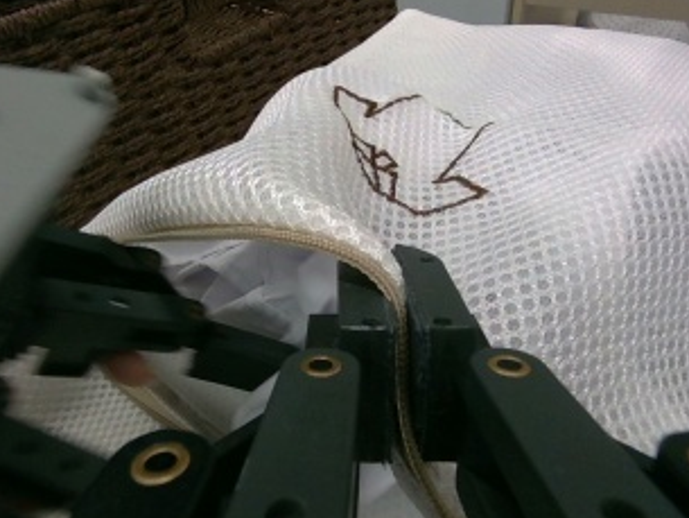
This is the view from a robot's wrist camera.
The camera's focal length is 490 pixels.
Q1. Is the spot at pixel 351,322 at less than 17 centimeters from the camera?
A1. yes

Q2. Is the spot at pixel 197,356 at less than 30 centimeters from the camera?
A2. yes

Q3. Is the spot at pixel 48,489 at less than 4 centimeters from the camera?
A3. no

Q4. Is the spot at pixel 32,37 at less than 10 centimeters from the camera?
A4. no

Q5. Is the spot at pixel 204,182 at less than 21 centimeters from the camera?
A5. yes

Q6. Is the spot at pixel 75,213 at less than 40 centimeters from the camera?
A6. yes

